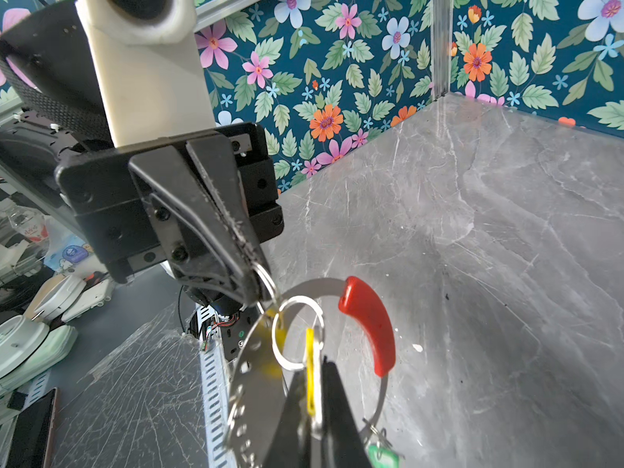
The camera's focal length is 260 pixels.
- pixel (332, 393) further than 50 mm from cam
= Yes.
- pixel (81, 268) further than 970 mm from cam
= No.
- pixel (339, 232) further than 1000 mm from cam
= No.
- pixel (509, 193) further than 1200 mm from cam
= No.
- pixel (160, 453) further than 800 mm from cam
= No.
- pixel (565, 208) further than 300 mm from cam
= Yes.
